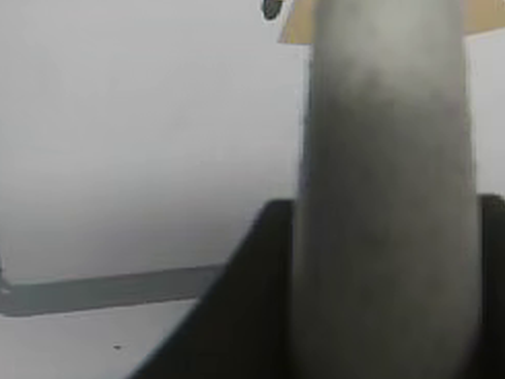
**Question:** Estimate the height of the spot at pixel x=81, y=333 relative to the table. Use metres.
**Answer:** 0.000 meters

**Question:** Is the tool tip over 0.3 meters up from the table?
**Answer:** nope

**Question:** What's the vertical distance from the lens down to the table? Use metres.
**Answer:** 0.259 meters

